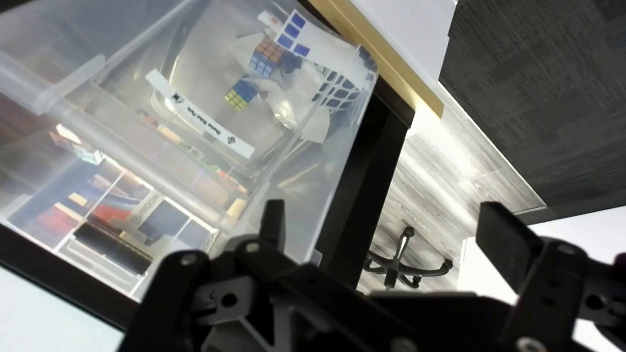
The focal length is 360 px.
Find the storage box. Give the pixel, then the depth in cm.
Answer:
(205,69), 32.0 cm

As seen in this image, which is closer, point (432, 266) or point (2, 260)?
point (2, 260)

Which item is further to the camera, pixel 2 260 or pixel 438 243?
pixel 438 243

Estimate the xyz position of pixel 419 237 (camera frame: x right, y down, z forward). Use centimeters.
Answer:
(65.9, 38.7, 227.5)

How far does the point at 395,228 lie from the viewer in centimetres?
230.1

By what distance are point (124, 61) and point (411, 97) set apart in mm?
352

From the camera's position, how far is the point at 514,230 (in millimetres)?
133

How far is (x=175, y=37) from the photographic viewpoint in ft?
0.99

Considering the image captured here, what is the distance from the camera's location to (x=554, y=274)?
0.315 feet

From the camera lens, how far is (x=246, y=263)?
10.7 centimetres

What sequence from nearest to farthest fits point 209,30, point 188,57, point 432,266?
1. point 188,57
2. point 209,30
3. point 432,266

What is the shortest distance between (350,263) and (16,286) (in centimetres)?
24.8

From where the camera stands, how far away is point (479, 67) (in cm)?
133.8

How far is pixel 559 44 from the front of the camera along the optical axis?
3.893 feet

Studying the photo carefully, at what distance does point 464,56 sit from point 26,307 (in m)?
1.43

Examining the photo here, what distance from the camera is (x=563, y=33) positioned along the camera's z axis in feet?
3.80

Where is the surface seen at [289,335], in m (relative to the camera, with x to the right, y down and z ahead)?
(-0.007, 0.044, 0.099)

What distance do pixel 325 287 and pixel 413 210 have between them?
2.12 meters
